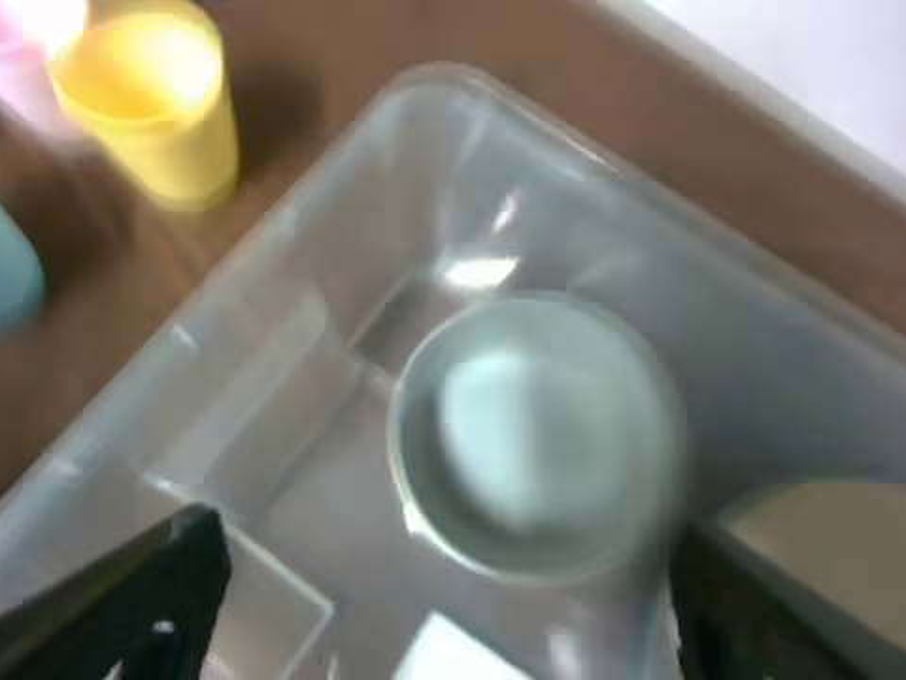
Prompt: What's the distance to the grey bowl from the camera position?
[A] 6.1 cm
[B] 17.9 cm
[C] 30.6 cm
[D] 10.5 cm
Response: C

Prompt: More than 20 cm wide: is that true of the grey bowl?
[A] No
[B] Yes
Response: A

